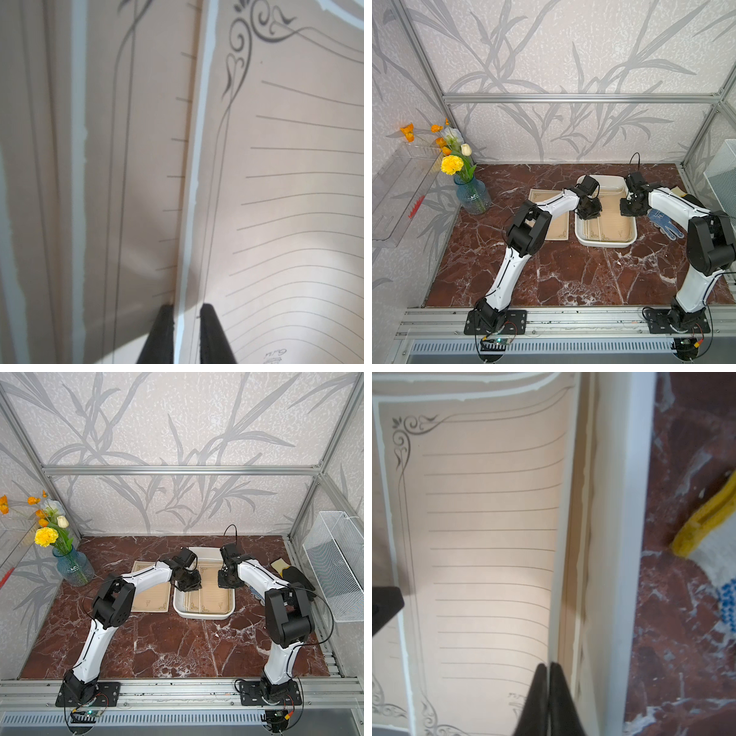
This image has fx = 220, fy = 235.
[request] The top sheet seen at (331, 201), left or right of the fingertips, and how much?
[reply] right 8.3 centimetres
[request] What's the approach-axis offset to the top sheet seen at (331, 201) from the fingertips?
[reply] about 4.6 centimetres
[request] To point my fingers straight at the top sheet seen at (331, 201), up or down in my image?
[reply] up
